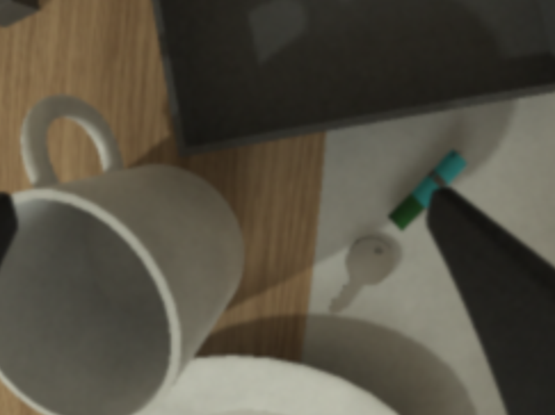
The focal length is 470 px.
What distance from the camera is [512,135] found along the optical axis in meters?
0.20

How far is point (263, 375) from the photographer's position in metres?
0.22

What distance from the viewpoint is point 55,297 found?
0.20m

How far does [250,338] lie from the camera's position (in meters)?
0.24

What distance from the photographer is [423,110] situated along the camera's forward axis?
182 millimetres

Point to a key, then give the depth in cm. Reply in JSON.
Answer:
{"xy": [364, 267], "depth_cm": 22.2}

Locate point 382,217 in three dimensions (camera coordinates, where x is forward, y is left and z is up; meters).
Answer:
(0.220, -0.050, -0.005)

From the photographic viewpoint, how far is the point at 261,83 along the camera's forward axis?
213mm

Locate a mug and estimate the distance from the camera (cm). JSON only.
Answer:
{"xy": [94, 290], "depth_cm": 23.5}

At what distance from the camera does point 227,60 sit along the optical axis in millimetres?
213

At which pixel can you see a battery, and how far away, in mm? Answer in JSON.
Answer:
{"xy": [425, 185], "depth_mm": 206}

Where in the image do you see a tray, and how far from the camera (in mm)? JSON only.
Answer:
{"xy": [364, 17], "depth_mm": 202}

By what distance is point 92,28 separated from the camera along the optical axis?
221mm
